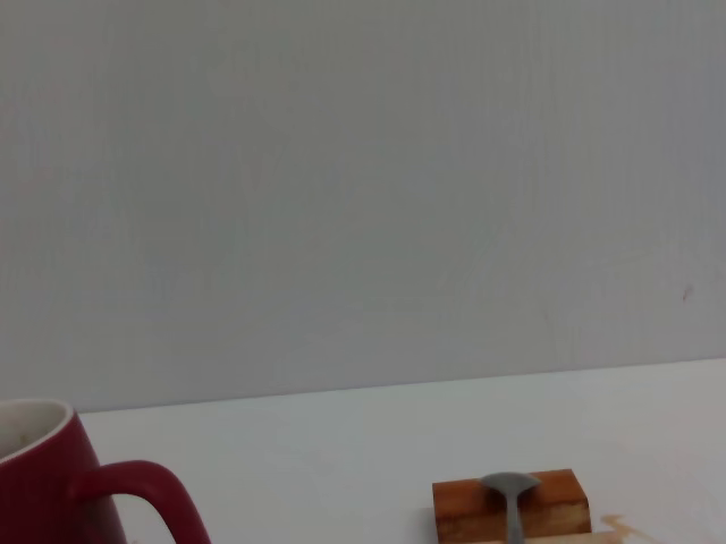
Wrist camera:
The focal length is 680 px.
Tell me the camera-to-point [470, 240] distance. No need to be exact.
About 441 millimetres.
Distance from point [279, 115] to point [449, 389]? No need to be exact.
The distance is about 209 millimetres.
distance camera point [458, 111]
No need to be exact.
Somewhere near 419 millimetres.
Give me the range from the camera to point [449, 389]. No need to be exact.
Point [449, 389] sits about 456 millimetres away.
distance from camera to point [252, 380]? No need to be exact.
481 millimetres or so.
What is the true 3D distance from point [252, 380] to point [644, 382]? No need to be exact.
Best guess: 258 millimetres.
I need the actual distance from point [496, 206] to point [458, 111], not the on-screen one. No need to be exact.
About 64 millimetres, straight-line.
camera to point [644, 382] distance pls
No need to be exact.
That's 429 millimetres.
